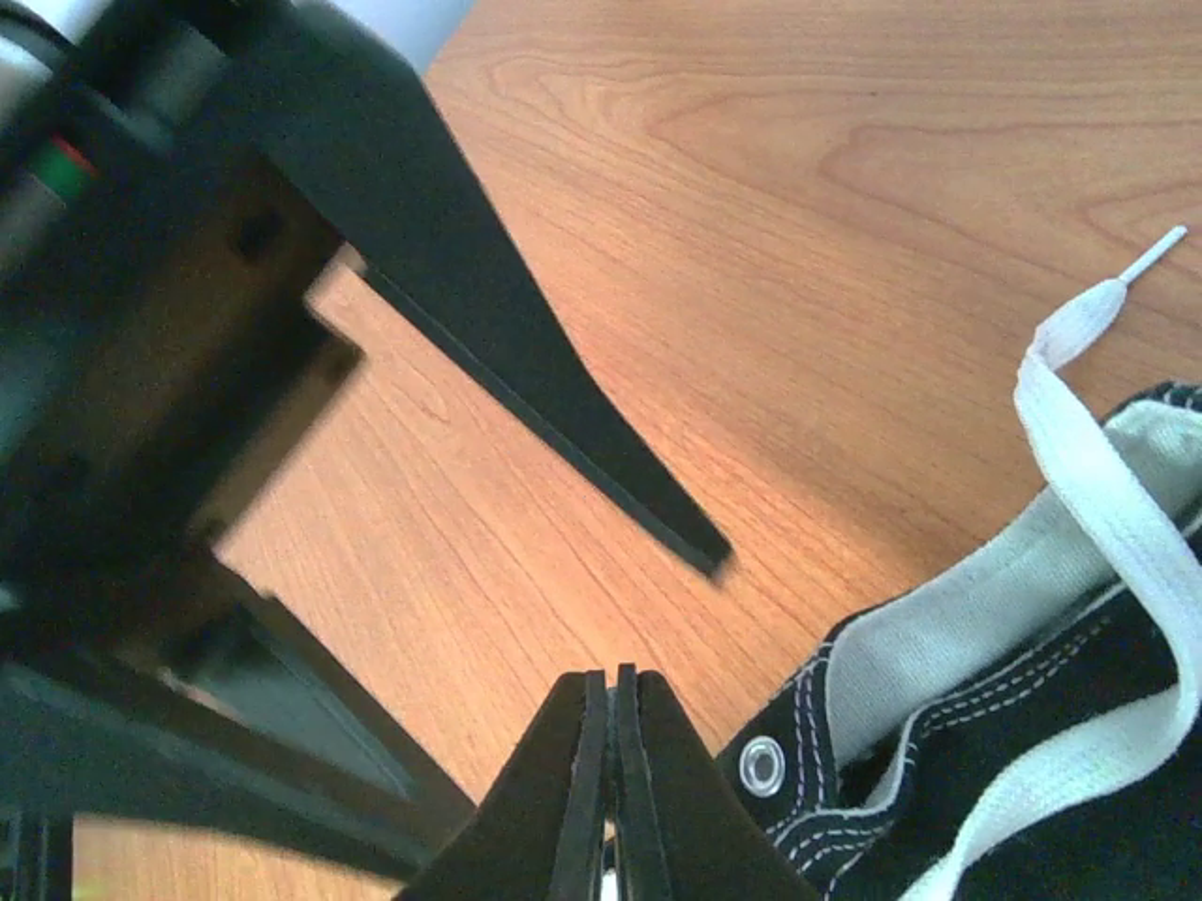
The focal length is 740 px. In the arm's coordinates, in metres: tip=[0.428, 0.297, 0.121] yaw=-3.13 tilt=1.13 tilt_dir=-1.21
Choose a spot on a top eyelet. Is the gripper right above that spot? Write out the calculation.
Top eyelet: at (761, 761)
Spot straight below the gripper: (775, 764)
Error right in the image ≈ -0.003 m
Error up in the image ≈ 0.001 m
Image right, in the arm's axes = (cos(yaw), sin(yaw)) = (cos(-3.13), sin(-3.13)) = (-1.000, -0.012)
Image up, in the arm's axes = (-sin(yaw), cos(yaw)) = (0.012, -1.000)
Move = error right × image right + error up × image up = -0.003 × (-1.000, -0.012) + 0.001 × (0.012, -1.000) = (0.003, -0.001) m
Target = tip + move = (0.428, 0.297) + (0.003, -0.001) = (0.431, 0.296) m
Distance to move = √(0.003² + (-0.001)²) = 0.003 m
Lined up (within 0.02 m)? 0.003 < 0.02, so yes
